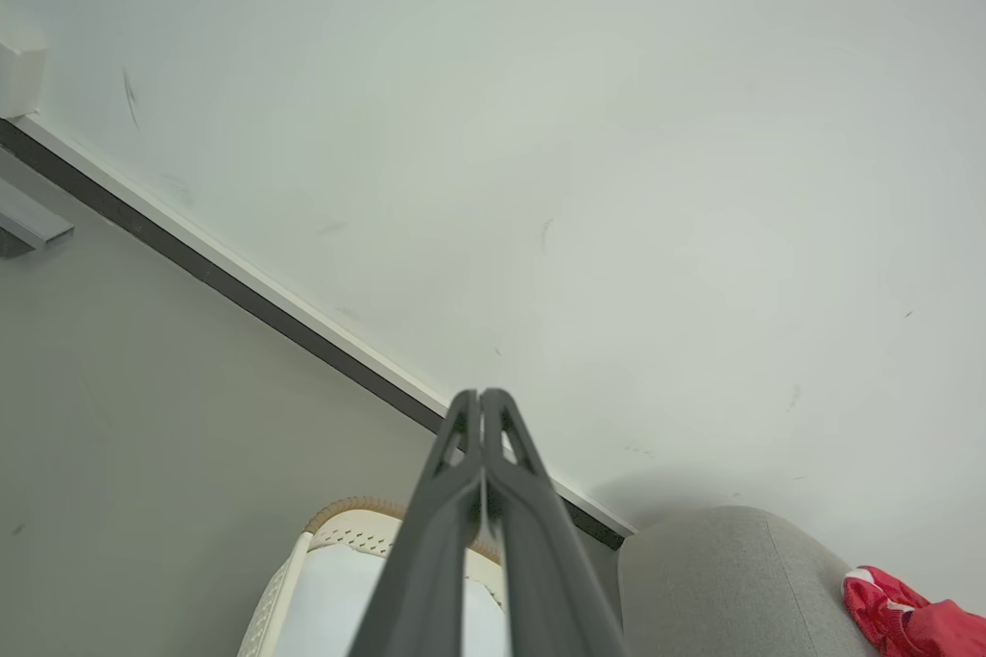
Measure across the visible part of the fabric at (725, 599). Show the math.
Real span: about 26.4 cm
Edge pixels: (621, 599), (840, 599)
Span in the image = 840 - 621 = 219 px
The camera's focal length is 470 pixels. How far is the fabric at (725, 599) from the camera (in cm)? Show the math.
Distance from the camera = focal length * real span / span in the image = 470 * 26.4 / 219 = 56.7 cm
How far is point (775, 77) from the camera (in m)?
0.448
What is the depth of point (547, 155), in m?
0.520
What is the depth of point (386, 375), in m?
0.729
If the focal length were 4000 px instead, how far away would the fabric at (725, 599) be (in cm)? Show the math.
Distance from the camera = focal length * real span / span in the image = 4000 * 26.4 / 219 = 482.2 cm
